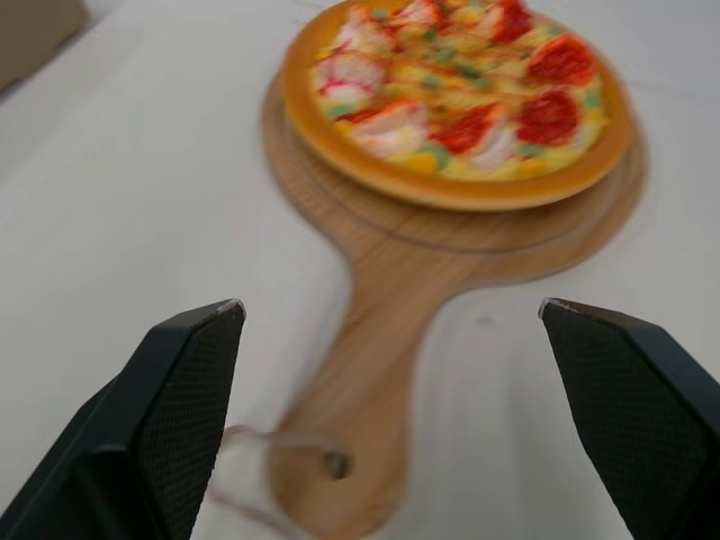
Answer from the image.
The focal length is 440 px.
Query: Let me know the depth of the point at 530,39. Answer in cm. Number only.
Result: 24
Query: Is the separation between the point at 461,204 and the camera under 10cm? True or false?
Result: false
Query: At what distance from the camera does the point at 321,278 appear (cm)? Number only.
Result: 19
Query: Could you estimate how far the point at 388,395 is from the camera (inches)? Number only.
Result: 6
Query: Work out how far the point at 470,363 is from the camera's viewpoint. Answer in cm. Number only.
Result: 17
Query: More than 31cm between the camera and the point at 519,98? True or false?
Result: false
